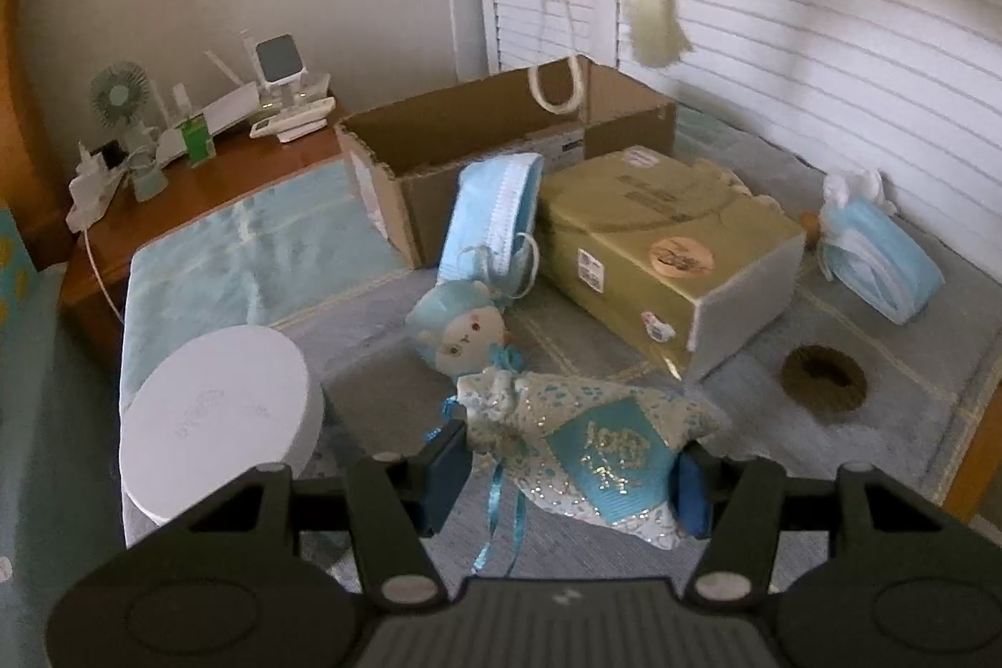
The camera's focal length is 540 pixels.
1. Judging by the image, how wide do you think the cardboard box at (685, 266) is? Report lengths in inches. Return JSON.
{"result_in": 5.7}
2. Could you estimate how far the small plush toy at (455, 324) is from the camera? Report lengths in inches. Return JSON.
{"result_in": 9.8}
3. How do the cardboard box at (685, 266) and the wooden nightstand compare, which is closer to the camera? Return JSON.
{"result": "cardboard box"}
